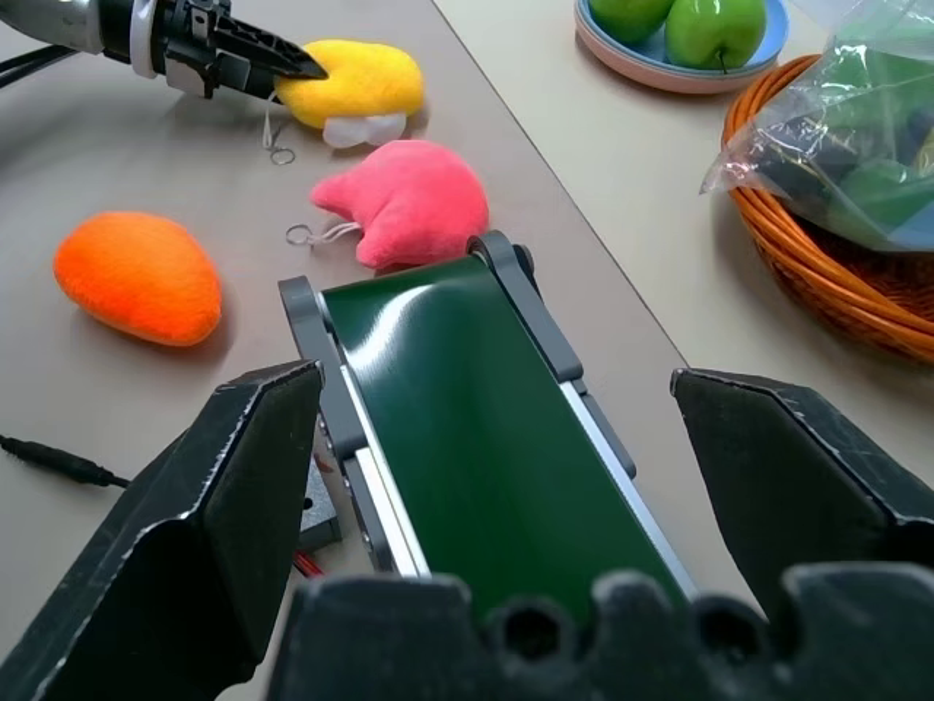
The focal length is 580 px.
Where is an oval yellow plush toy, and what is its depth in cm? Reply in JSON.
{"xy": [371, 91], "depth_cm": 39.6}
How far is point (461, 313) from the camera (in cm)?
27.6
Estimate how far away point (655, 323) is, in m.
0.359
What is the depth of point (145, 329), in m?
0.285
